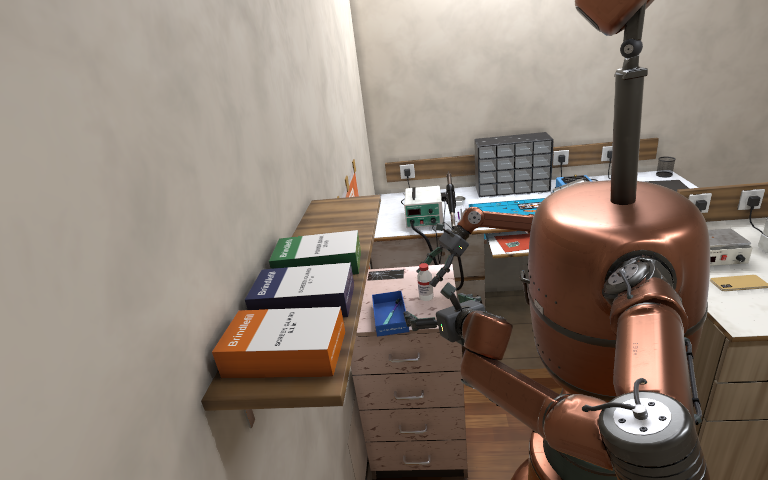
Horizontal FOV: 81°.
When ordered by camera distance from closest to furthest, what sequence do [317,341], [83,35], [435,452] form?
[83,35]
[317,341]
[435,452]

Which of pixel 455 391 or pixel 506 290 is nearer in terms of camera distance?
pixel 455 391

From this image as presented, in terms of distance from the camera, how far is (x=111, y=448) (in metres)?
0.457

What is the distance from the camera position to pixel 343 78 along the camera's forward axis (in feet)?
6.496

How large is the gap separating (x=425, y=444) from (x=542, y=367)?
3.010ft

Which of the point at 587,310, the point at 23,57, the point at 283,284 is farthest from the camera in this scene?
the point at 587,310

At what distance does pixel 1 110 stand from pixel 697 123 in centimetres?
300.1

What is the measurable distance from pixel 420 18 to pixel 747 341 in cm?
198.1

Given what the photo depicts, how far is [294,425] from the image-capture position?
1.011 metres

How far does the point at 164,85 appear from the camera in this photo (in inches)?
23.57

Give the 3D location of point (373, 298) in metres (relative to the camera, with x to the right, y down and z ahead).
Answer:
(-0.039, 0.215, 1.656)

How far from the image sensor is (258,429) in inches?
32.14

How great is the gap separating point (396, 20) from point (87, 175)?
2221 mm

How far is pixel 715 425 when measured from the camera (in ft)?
4.766

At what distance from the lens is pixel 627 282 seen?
80.3 centimetres

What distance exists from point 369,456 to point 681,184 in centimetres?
208.9

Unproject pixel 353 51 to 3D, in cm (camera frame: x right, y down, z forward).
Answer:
(-15.9, -98.1, 234.1)

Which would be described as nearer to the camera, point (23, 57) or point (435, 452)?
point (23, 57)

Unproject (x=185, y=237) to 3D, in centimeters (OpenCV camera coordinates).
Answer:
(-27.4, -0.3, 62.2)

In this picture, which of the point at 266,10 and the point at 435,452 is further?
the point at 435,452

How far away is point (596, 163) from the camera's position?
8.555 feet

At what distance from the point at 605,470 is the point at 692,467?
857 mm

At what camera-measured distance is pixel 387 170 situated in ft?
8.882
